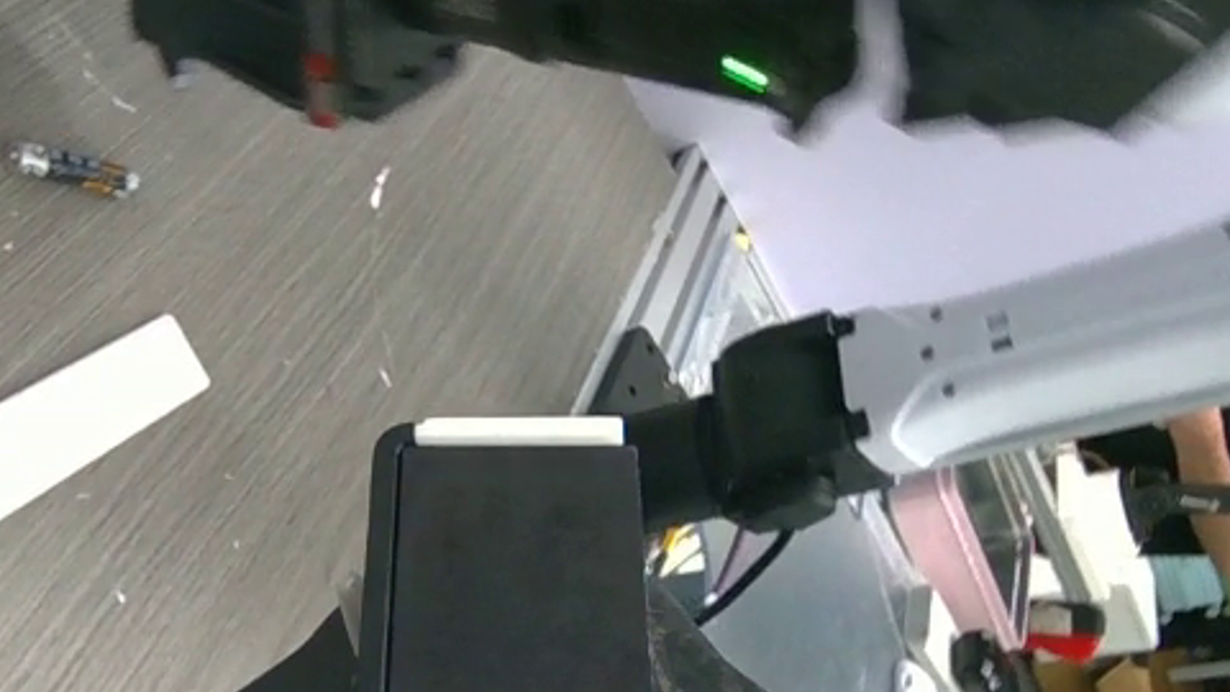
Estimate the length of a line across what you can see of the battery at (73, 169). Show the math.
Real size ≈ 4.2 cm
Edge pixels: (7, 151), (136, 186)
Apparent size = √((136 − 7)² + (186 − 151)²) = 134 px
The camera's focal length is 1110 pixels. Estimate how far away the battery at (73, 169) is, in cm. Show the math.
Distance = focal length × real size / apparent size = 1110 × 4.2 / 134 = 34.8 cm
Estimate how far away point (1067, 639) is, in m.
0.98
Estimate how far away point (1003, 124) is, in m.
0.25
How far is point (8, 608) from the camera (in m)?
0.31
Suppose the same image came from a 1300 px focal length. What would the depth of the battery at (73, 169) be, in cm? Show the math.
Distance = focal length × real size / apparent size = 1300 × 4.2 / 134 = 40.7 cm
